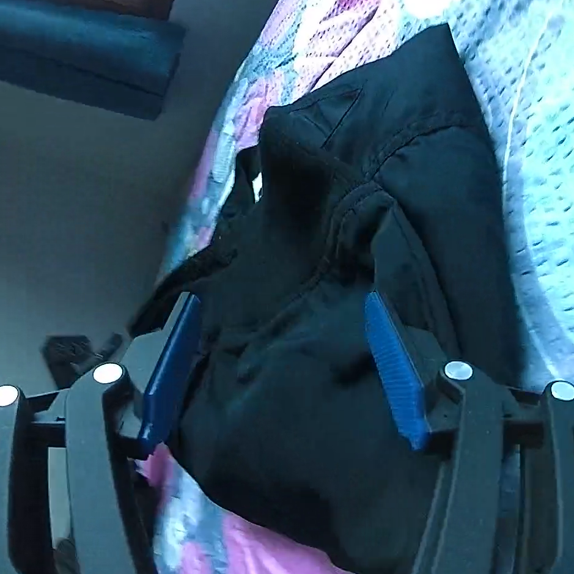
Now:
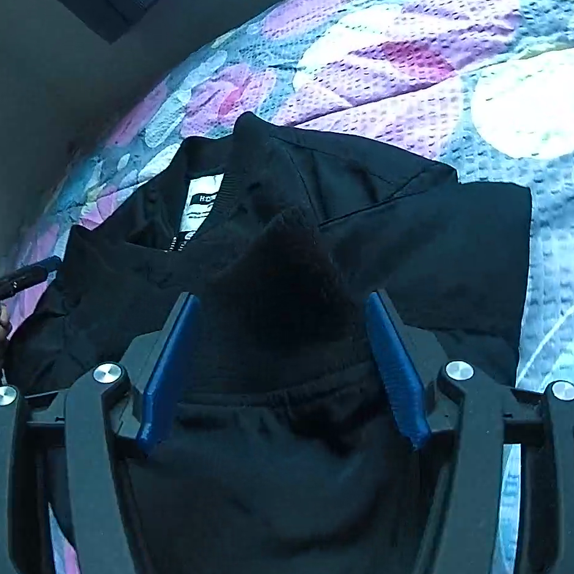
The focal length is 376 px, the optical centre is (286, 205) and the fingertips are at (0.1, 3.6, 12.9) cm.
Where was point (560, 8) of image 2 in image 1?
out of view
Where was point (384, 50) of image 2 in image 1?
[340, 5]
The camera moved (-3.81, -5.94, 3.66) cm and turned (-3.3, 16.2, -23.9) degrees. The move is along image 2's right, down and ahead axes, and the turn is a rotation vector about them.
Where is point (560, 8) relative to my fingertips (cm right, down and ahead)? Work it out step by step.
Match in image 1: out of view, so can't triangulate
Depth ≈ 17.1 cm
Right of the camera ≈ 18.0 cm
Down from the camera ≈ -12.9 cm
From the fingertips = (right, down, depth) - fingertips = (18.0, -12.9, 17.1) - (0.1, 3.6, 12.9) = (17.9, -16.5, 4.2) cm
Between the fingers? no
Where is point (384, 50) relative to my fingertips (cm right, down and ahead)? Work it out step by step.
Match in image 1: (340, 5)
Lens distortion: too large to triangulate
Depth ≈ 27.2 cm
Right of the camera ≈ 7.7 cm
Down from the camera ≈ -12.2 cm
From the fingertips = (right, down, depth) - fingertips = (7.7, -12.2, 27.2) - (0.1, 3.6, 12.9) = (7.6, -15.8, 14.3) cm
Between the fingers? no
